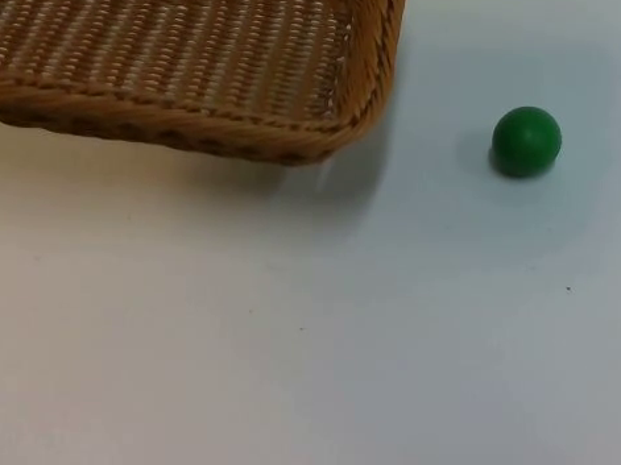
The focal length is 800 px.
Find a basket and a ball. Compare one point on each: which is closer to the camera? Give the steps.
Basket: at (174, 17), depth ~ 60.0 cm
Ball: at (528, 142), depth ~ 49.7 cm
Comparison: 49.7 < 60.0
Answer: ball
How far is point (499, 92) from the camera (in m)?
0.584
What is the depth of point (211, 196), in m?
0.546
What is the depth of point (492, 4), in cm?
65.8
